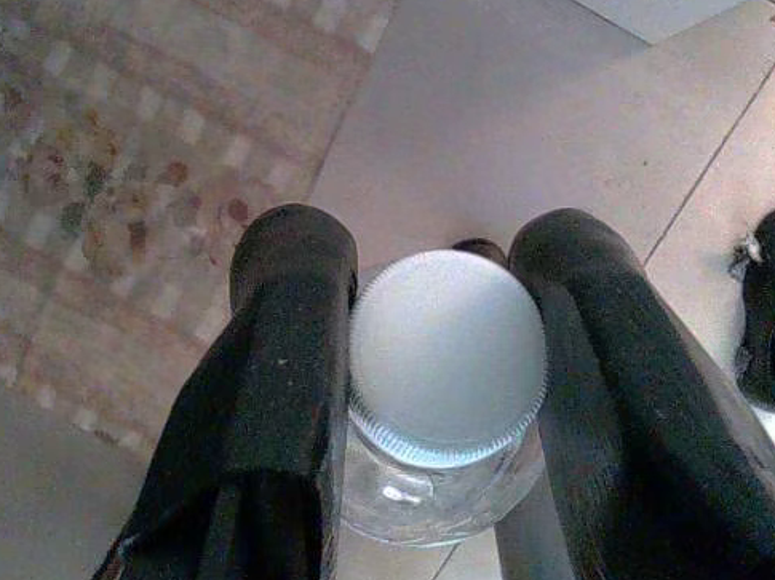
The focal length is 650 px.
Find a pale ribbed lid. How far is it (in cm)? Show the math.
Location: (448, 358)
Edges: (449, 251), (449, 467)
Span in pixels = 467 - 251 = 216 px
True span ≈ 2.8 cm
Distance from the camera = focal length * true span / span in pixels = 650 * 2.8 / 216 = 8.4 cm
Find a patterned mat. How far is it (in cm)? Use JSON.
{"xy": [117, 143], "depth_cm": 66.3}
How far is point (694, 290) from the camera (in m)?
0.626
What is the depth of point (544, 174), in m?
0.623
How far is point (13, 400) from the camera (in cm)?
71.1
